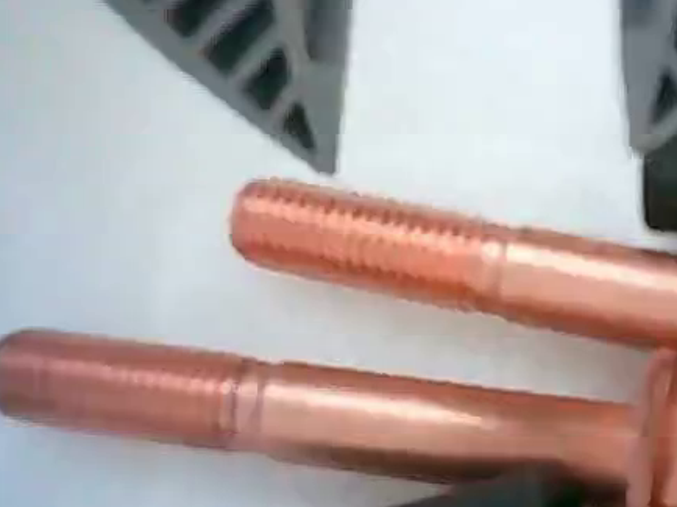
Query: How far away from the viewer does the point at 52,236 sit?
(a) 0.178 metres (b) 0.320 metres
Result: a
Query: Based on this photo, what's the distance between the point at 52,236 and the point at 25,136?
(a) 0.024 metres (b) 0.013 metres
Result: a
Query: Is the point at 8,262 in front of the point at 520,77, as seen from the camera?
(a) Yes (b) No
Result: b
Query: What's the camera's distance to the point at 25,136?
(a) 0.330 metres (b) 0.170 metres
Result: b
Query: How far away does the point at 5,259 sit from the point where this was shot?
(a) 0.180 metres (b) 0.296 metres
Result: a
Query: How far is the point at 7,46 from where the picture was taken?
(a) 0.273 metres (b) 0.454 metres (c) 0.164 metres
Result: c
